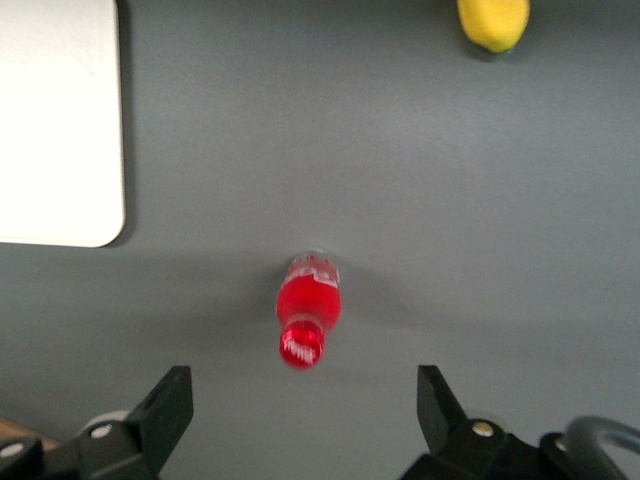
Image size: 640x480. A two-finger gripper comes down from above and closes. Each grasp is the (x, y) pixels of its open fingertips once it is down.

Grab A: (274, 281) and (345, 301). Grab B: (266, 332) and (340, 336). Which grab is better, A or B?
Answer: B

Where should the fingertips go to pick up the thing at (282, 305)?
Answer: [[269, 314], [341, 327]]

